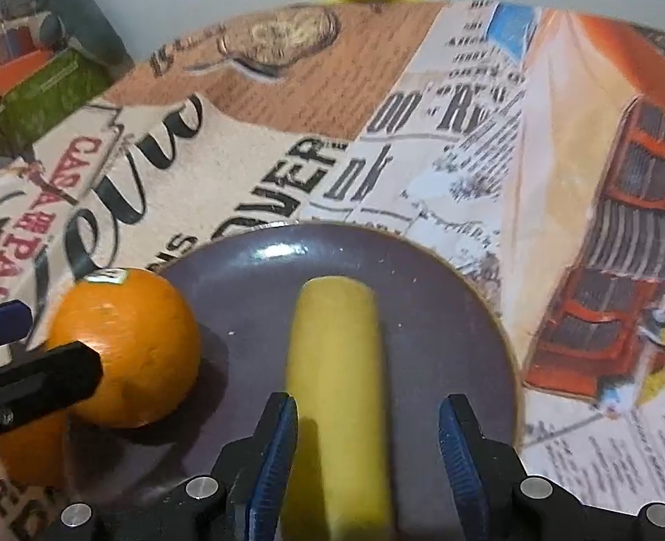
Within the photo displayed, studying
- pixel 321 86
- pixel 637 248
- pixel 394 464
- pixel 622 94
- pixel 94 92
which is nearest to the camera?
pixel 394 464

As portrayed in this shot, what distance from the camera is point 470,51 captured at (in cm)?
33.8

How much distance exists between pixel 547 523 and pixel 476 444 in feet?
0.10

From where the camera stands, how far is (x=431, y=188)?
0.25 metres

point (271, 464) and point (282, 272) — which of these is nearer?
point (271, 464)

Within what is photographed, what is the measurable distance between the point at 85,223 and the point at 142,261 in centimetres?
6.4

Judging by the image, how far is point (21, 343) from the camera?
22.9cm

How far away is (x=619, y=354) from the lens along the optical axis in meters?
0.16

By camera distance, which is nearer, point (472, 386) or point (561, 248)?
point (472, 386)

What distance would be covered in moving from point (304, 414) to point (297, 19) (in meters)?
0.45

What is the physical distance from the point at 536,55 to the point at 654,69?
0.11 meters

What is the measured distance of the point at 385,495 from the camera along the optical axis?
0.12 metres

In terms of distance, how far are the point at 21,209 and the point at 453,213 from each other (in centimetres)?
35.9

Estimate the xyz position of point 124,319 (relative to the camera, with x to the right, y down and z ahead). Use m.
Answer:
(-0.078, 0.017, 0.147)

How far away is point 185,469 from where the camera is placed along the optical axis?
0.515 feet

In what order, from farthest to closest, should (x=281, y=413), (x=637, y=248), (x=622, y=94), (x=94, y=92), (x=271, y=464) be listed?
(x=94, y=92) > (x=622, y=94) > (x=637, y=248) > (x=281, y=413) > (x=271, y=464)

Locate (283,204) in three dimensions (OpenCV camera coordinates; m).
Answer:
(-0.031, -0.042, 0.269)

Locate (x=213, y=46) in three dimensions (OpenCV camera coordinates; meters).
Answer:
(-0.130, -0.240, 0.404)

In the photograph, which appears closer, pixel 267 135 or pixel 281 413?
pixel 281 413

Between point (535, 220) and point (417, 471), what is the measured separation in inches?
5.84

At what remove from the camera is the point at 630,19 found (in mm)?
805

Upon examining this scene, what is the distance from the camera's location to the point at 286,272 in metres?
0.22

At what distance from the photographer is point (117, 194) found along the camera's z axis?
0.950 ft
